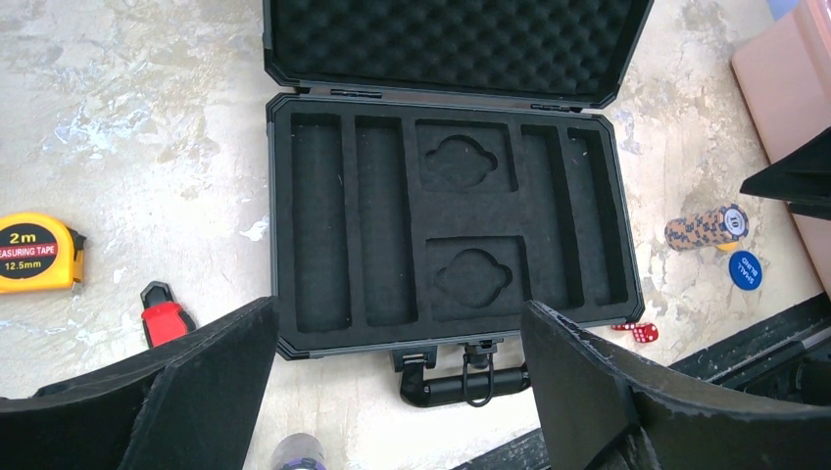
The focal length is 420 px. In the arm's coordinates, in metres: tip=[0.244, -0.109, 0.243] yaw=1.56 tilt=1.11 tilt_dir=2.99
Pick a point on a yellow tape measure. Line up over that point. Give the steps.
Yellow tape measure: pixel (41, 245)
Spot straight below the gripper: (345, 326)
Gap right in the image ≈ -0.217 m
Gap up in the image ≈ 0.055 m
Image right, in the arm's axes = (cos(yaw), sin(yaw)) = (cos(1.56), sin(1.56)) = (0.011, 1.000)
Image up, in the arm's axes = (-sin(yaw), cos(yaw)) = (-1.000, 0.011)
Move = gap right × image right + gap up × image up = -0.217 × (0.011, 1.000) + 0.055 × (-1.000, 0.011) = (-0.057, -0.216) m
New position = tip + move = (0.244, -0.109) + (-0.057, -0.216) = (0.187, -0.325) m
Length of the move = √((-0.057)² + (-0.216)²) = 0.223 m
Lined up already (within 0.02 m)? 0.223 ≥ 0.02, so no
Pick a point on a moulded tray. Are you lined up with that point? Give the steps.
Moulded tray: pixel (448, 208)
Spot straight below the gripper: (345, 326)
Gap right in the image ≈ 0.081 m
Gap up in the image ≈ 0.099 m
Image right, in the arm's axes = (cos(yaw), sin(yaw)) = (cos(1.56), sin(1.56)) = (0.011, 1.000)
Image up, in the arm's axes = (-sin(yaw), cos(yaw)) = (-1.000, 0.011)
Move = gap right × image right + gap up × image up = 0.081 × (0.011, 1.000) + 0.099 × (-1.000, 0.011) = (-0.098, 0.082) m
New position = tip + move = (0.244, -0.109) + (-0.098, 0.082) = (0.146, -0.027) m
Length of the move = √((-0.098)² + 0.082²) = 0.128 m
Lined up (within 0.02 m)? 0.128 ≥ 0.02, so no
